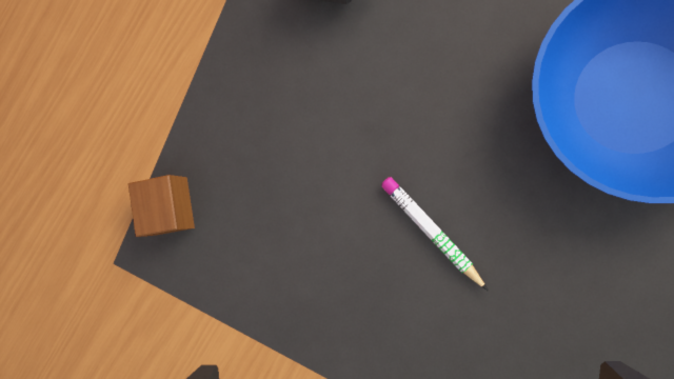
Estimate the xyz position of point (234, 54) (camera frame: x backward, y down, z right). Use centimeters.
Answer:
(-32.9, -8.8, -6.7)

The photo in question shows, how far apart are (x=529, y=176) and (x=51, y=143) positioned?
316mm

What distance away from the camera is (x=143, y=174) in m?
0.338

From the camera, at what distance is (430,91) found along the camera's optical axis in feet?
0.999

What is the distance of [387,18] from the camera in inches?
12.25

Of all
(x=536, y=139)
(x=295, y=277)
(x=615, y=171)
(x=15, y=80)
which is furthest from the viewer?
(x=15, y=80)

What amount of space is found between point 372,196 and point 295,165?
5.2cm

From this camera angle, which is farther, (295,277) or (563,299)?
(295,277)

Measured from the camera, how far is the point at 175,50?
338mm

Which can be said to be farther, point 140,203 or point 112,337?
point 112,337

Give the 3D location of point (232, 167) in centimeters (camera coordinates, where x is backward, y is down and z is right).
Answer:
(-32.6, -1.4, -6.7)

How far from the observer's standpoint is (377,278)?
306 millimetres

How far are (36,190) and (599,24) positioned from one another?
0.371m

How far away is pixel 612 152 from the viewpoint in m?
0.279

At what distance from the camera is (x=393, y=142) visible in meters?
0.307

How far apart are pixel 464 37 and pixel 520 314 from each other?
16.5 centimetres

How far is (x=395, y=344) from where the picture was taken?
0.991ft
